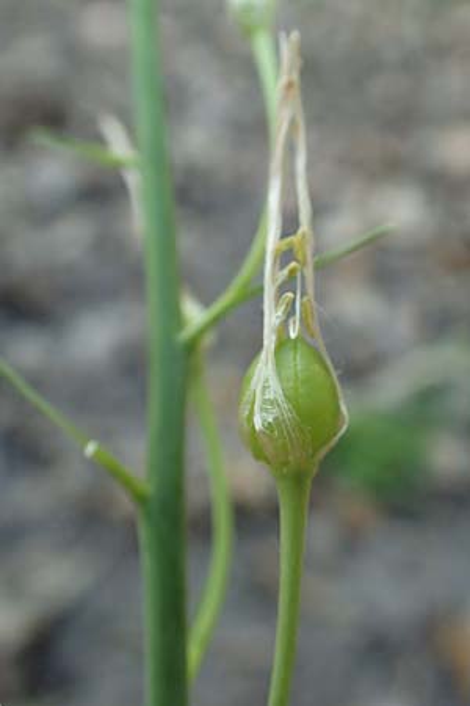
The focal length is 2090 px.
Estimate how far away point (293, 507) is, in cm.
10.1
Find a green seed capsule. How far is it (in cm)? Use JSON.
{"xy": [290, 408], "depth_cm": 10.0}
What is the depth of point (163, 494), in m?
0.116
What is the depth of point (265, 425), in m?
0.101
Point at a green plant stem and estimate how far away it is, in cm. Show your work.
Position in the image: (216, 526)
Endpoints: (191, 680), (201, 356)
Size in pixels = √((201 - 191)² + (680 - 356)²) = 324 px
Actual size ≈ 2.0 cm
Depth = focal length × actual size / size in pixels = 2090 × 2.0 / 324 = 12.9 cm
